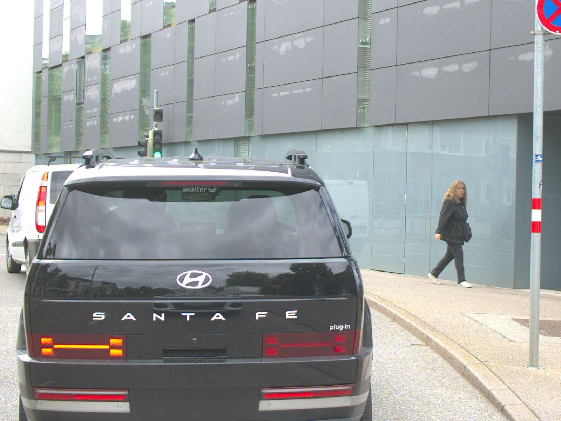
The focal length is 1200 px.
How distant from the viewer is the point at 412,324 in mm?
13117

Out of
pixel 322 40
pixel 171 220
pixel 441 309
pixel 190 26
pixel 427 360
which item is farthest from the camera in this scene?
pixel 190 26

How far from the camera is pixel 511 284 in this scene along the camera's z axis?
19422 millimetres

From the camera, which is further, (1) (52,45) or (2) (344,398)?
(1) (52,45)

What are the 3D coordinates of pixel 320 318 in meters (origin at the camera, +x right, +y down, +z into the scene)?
(0.19, 0.50, 5.67)

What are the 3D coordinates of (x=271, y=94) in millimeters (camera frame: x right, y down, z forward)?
(-204, -2649, 27708)

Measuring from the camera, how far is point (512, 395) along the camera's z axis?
8.56 meters

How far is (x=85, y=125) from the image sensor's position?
4228 centimetres

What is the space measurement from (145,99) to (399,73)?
1515cm

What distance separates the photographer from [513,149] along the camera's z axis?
19396 millimetres

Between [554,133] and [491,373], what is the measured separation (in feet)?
34.0

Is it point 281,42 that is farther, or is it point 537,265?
point 281,42

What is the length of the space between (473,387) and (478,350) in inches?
58.0

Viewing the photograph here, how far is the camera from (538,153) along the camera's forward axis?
1912cm

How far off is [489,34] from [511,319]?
7406 mm

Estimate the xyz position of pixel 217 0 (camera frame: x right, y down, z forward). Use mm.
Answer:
(-1627, -5355, 30904)

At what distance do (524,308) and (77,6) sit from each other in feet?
104

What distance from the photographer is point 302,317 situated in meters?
5.61

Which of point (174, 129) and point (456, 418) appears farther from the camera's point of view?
point (174, 129)

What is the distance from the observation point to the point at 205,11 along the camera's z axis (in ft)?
104

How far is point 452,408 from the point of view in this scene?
839cm

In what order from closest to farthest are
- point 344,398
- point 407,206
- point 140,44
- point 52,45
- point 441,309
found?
point 344,398 < point 441,309 < point 407,206 < point 140,44 < point 52,45

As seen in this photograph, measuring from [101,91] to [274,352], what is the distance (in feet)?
117
